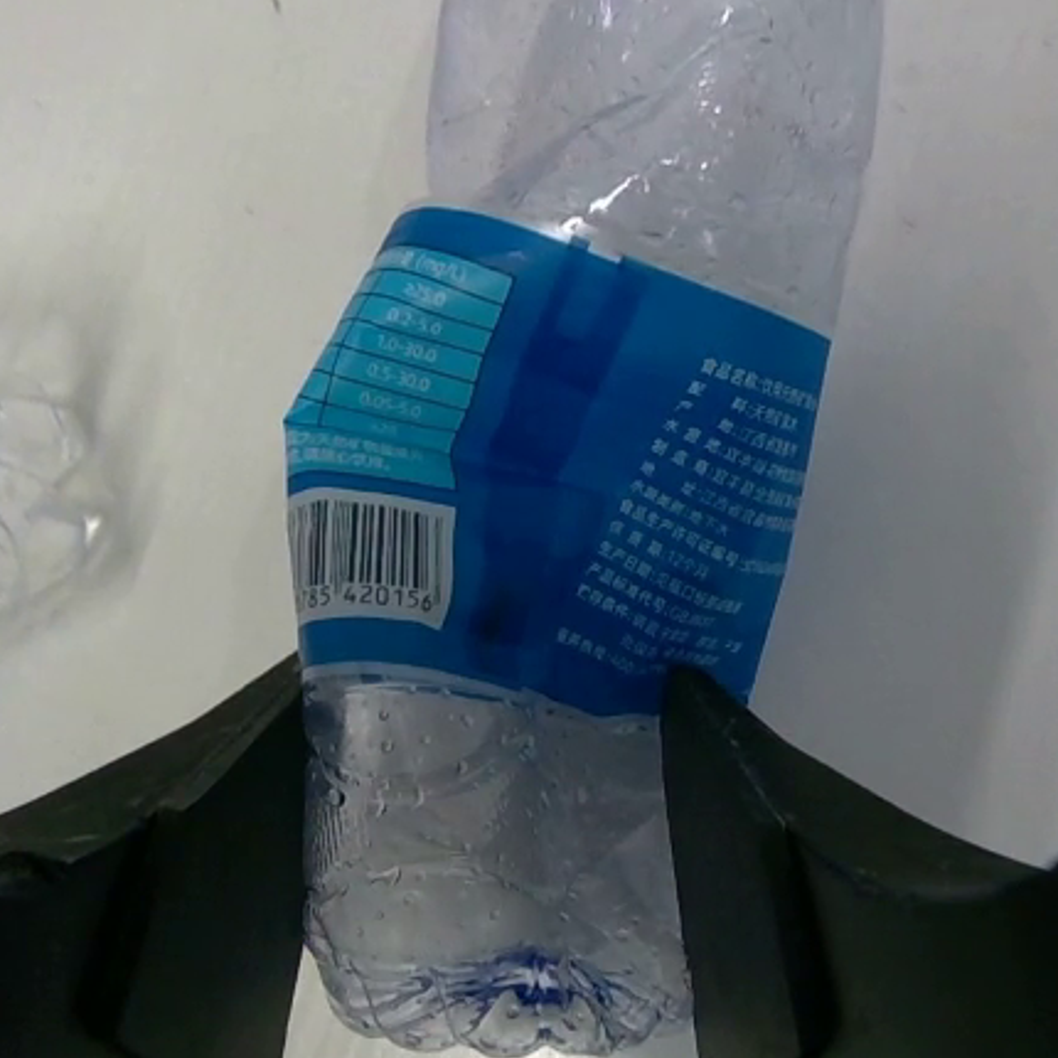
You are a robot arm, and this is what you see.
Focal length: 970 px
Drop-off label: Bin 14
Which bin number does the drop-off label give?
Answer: Bin 14
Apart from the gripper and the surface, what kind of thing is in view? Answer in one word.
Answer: Bottles
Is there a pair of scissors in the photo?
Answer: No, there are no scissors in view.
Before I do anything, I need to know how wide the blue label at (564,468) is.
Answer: 70 mm
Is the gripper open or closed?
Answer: Partly open, around a bottle
